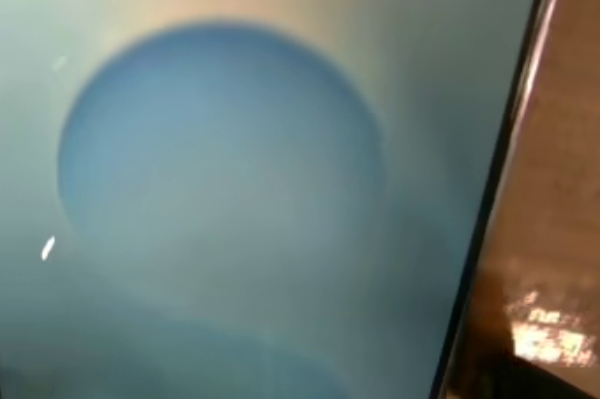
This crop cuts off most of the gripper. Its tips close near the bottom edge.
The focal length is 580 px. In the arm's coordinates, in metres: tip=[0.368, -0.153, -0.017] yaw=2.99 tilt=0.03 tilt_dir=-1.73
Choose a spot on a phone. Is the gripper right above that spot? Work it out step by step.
Phone: at (230, 36)
Where the gripper would land: (216, 380)
Error right in the image ≈ 0.001 m
Error up in the image ≈ 0.057 m
Image right, in the arm's axes = (cos(yaw), sin(yaw)) = (cos(2.99), sin(2.99)) = (-0.989, 0.151)
Image up, in the arm's axes = (-sin(yaw), cos(yaw)) = (-0.151, -0.989)
Move = error right · image right + error up · image up = 0.001 · (-0.989, 0.151) + 0.057 · (-0.151, -0.989) = (-0.010, -0.056) m
Goal = tip + move = (0.368, -0.153) + (-0.010, -0.056) = (0.358, -0.209) m
Distance to move = √((-0.010)² + (-0.056)²) = 0.057 m
Lined up (within 0.02 m)? 0.057 ≥ 0.02, so no
